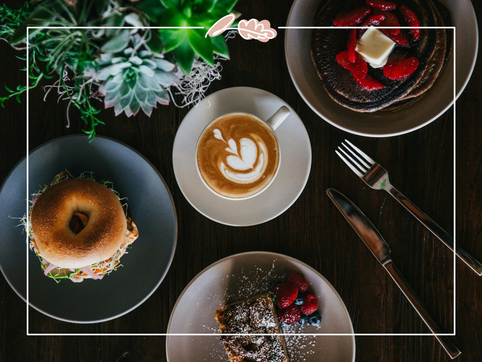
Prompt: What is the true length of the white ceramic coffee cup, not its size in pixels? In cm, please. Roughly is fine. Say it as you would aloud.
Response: Twelve centimetres.

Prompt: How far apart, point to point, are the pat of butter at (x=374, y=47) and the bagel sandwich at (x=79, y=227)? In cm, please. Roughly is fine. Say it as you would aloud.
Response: Thirty-six centimetres.

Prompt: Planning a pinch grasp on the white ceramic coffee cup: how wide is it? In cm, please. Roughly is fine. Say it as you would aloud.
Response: Eight centimetres.

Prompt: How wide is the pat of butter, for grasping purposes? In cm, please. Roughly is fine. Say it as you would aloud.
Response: Four centimetres.

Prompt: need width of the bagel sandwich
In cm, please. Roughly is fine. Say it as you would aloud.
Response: Eleven centimetres.

